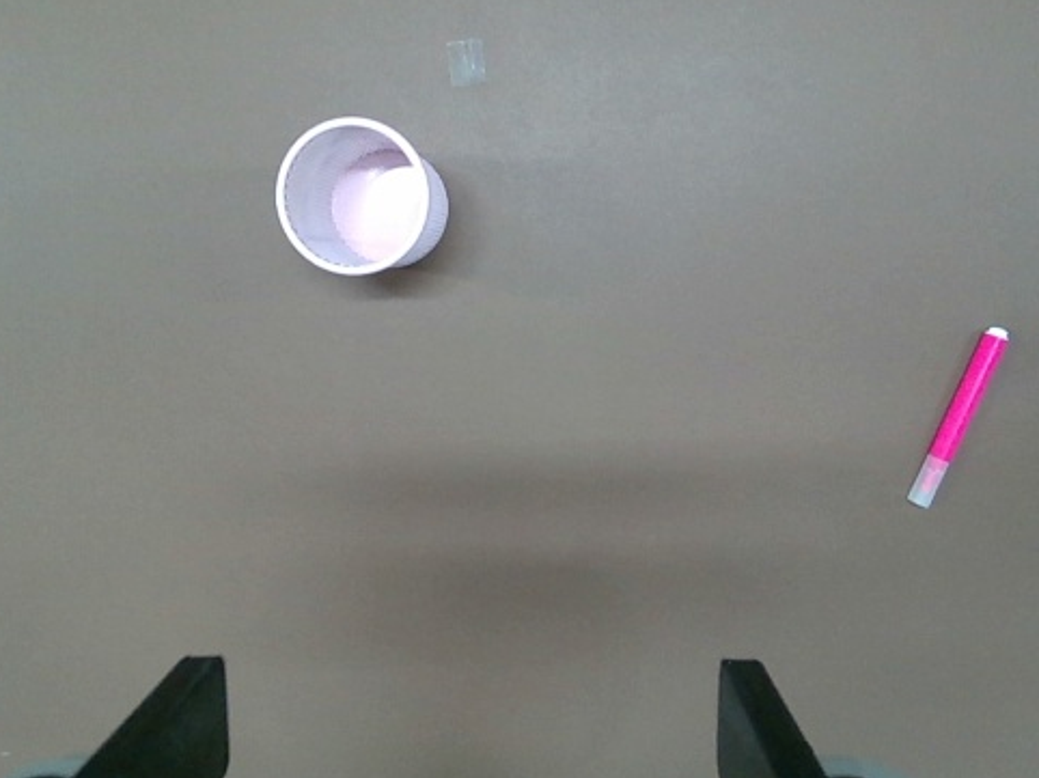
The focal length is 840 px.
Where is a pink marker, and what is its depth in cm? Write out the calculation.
Position in the image: (992, 341)
Edges: (917, 505), (1000, 327)
Span in the image = √((1000 - 917)² + (505 - 327)²) = 196 px
Physical span ≈ 13.4 cm
Depth = focal length · physical span / span in the image = 840 · 13.4 / 196 = 57.4 cm
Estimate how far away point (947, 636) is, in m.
0.60
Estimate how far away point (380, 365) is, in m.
0.59
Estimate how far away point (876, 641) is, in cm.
60.3
